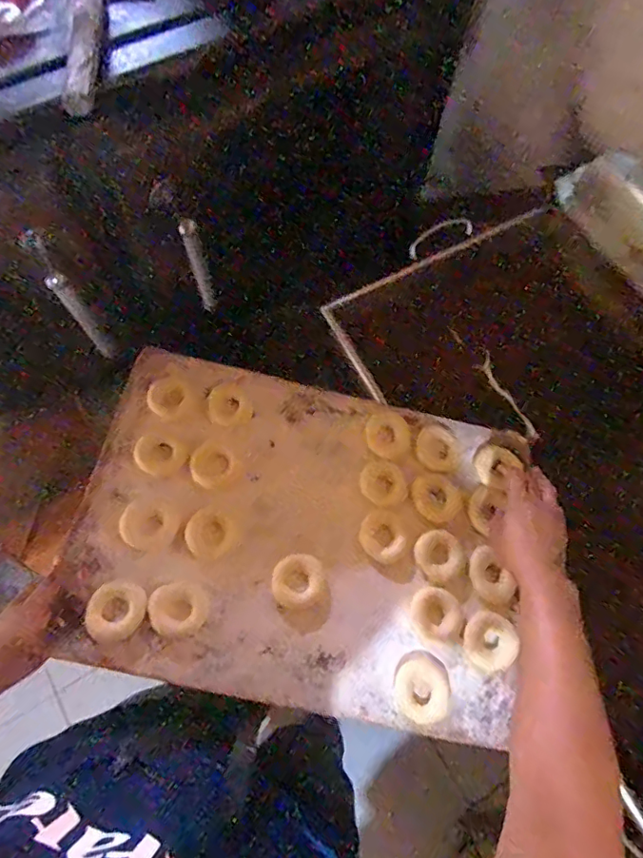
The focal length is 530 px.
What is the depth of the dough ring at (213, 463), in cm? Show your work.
Edges: (189, 466), (237, 466)
Physical size ≈ 6.9 cm
Size in pixels = 237 − 189 = 48 px
Depth = focal length × physical size ÷ size in pixels = 530 × 6.9 ÷ 48 = 76.2 cm
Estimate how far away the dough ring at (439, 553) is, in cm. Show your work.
Edges: (440, 529), (440, 584)
Physical size ≈ 7.7 cm
Size in pixels = 584 − 529 = 55 px
Depth = focal length × physical size ÷ size in pixels = 530 × 7.7 ÷ 55 = 74.2 cm
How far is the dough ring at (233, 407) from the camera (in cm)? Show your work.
Edges: (207, 406), (252, 406)
Physical size ≈ 6.8 cm
Size in pixels = 252 − 207 = 45 px
Depth = focal length × physical size ÷ size in pixels = 530 × 6.8 ÷ 45 = 80.1 cm
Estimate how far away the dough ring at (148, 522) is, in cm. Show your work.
Edges: (118, 524), (179, 524)
Physical size ≈ 8.3 cm
Size in pixels = 179 − 118 = 61 px
Depth = focal length × physical size ÷ size in pixels = 530 × 8.3 ÷ 61 = 72.1 cm
